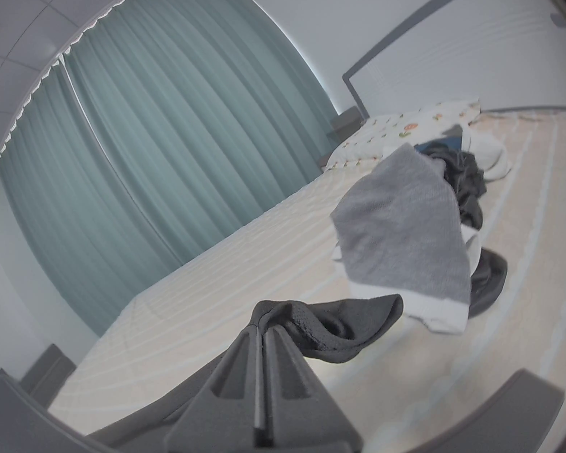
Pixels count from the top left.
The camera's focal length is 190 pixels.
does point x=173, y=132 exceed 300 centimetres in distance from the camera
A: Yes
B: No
B
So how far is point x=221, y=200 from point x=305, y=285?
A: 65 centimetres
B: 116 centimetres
B
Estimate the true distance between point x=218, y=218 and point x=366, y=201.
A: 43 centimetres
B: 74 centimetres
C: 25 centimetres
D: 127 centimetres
D
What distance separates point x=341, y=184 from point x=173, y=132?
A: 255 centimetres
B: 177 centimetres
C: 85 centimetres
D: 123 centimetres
D
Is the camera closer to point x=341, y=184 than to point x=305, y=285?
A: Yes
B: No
B
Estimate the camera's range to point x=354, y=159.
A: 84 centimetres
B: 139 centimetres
A
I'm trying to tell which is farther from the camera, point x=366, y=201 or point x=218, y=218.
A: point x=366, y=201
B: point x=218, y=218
B
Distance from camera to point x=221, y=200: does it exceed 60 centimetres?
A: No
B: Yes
B
